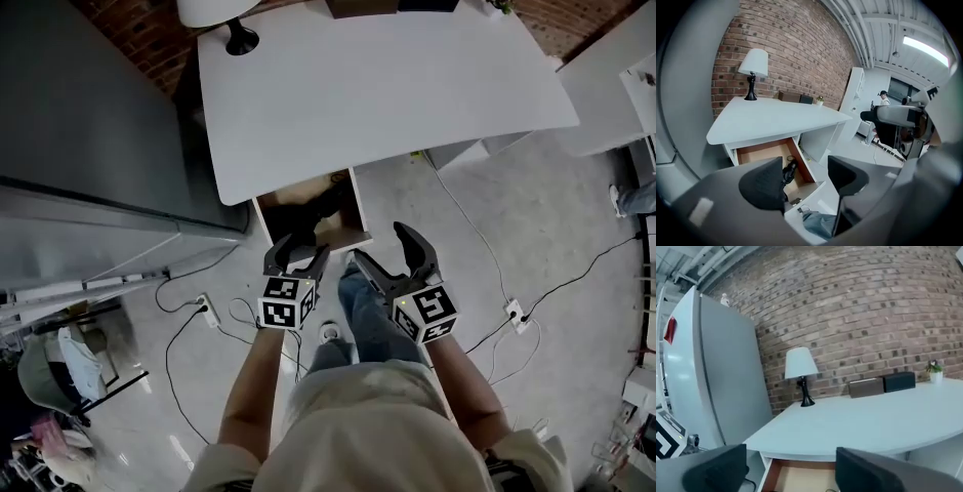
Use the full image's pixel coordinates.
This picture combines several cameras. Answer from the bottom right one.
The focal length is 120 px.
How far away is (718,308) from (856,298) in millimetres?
918

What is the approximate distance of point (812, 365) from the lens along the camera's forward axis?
698 millimetres

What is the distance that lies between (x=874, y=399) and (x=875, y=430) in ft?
1.065

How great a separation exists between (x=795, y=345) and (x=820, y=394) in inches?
16.28

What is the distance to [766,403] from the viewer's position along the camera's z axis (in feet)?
2.672

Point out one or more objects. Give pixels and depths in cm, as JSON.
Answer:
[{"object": "red brick wall", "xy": [872, 307], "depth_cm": 78.8}]

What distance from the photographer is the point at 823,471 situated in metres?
0.379

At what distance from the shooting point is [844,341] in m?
0.827

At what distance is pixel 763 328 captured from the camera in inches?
37.48

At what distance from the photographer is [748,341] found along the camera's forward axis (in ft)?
2.567

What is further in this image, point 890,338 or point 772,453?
point 890,338

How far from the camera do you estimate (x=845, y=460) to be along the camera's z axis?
0.063 metres

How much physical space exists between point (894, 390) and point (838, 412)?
403mm

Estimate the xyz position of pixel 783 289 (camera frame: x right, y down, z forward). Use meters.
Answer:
(-0.197, -0.695, 0.920)

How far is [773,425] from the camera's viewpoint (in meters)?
0.471

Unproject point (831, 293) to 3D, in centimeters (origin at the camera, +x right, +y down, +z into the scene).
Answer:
(17.9, -57.6, 84.4)

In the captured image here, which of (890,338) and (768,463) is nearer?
(768,463)

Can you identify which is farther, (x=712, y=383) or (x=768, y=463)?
(x=712, y=383)
